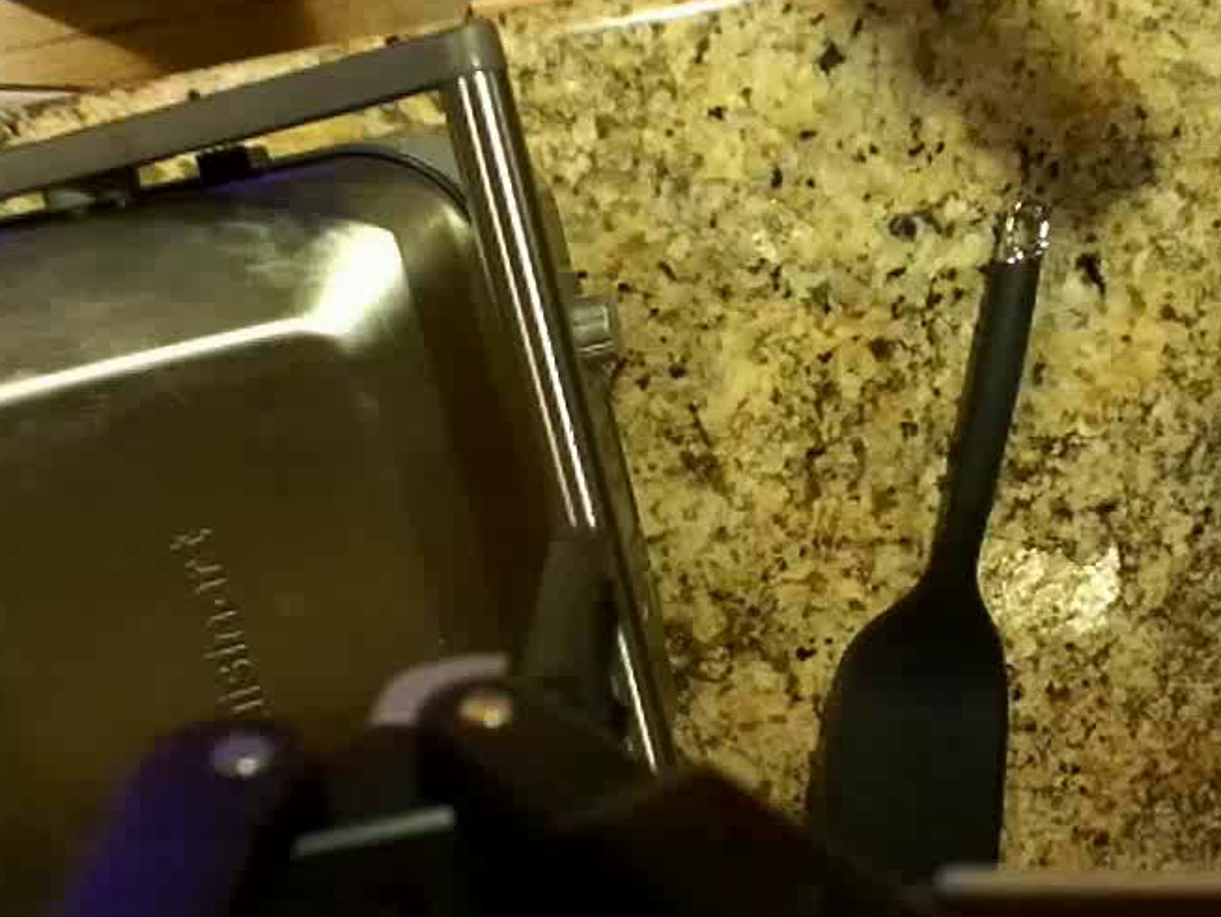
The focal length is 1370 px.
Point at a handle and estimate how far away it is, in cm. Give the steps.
Location: (1009, 301)
Opposite edges: (953, 576), (1029, 201)
Apparent span = √((1029 - 953)² + (576 - 201)²) = 383 px
Real span ≈ 17.7 cm
Distance = focal length × real span / apparent span = 1370 × 17.7 / 383 = 63.3 cm
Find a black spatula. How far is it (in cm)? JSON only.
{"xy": [910, 753], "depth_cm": 64.4}
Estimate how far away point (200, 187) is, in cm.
43.7
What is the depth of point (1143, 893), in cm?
9.7
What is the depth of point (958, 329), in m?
0.632
